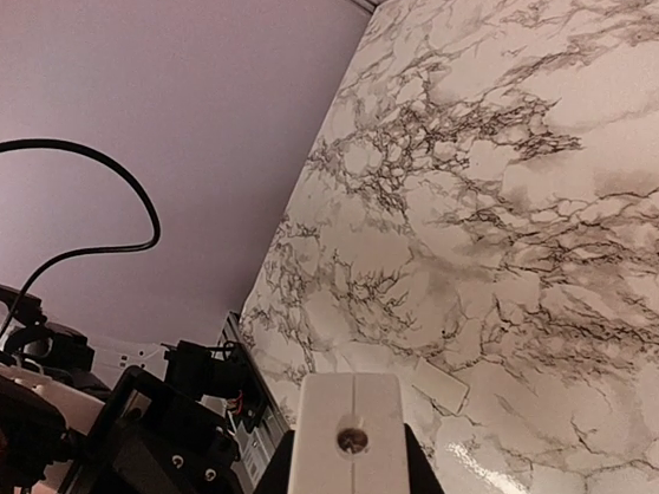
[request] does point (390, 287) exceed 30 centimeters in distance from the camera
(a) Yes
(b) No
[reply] a
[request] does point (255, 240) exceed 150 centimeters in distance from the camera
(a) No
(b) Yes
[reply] a
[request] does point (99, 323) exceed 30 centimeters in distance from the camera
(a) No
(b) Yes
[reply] b
